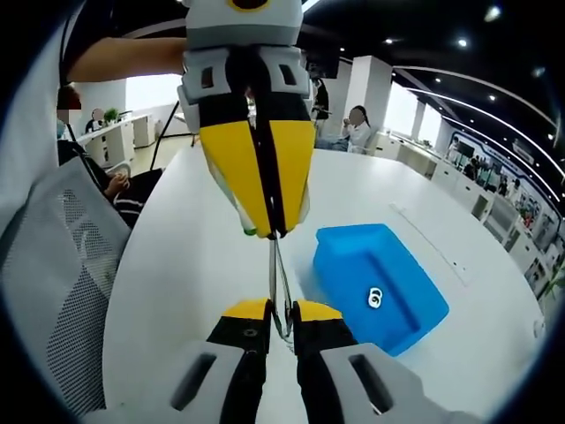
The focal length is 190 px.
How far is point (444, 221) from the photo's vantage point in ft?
1.371

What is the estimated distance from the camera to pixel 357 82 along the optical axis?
124.35 inches

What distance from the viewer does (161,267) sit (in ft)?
0.647

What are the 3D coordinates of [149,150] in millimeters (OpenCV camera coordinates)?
(-2591, -1259, 2756)

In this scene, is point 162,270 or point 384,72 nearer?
point 162,270

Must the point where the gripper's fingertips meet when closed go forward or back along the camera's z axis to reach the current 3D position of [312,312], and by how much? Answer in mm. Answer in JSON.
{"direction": "back", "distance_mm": 38}

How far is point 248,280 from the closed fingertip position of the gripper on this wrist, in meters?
0.098

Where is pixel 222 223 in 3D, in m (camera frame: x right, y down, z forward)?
(-0.100, 0.011, 0.288)

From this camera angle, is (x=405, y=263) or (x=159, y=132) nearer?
(x=405, y=263)

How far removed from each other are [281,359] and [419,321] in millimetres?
179

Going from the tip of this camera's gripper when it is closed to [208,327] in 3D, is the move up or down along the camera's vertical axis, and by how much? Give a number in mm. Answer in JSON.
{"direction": "down", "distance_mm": 50}

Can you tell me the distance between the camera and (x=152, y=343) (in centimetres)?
11.8

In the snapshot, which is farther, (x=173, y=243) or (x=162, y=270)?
(x=173, y=243)

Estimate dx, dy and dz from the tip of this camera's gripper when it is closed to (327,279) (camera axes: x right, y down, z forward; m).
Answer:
(0.046, 0.011, 0.077)

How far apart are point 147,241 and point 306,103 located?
275 mm

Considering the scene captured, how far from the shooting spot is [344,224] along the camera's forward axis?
0.331 meters

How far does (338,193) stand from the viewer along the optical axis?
43.6 centimetres

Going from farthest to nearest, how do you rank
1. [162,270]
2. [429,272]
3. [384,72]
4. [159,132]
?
1. [159,132]
2. [384,72]
3. [429,272]
4. [162,270]

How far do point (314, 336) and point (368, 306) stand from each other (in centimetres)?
16.5

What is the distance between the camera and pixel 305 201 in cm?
7.2

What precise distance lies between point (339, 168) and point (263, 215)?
593 mm

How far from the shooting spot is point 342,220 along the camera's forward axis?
0.343m

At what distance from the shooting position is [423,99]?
141.25 inches

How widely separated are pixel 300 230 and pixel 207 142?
0.249 metres

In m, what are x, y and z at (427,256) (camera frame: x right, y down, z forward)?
(0.281, 0.080, 0.282)

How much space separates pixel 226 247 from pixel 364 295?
7.65 inches

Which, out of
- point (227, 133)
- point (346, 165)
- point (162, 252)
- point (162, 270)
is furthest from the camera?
point (346, 165)
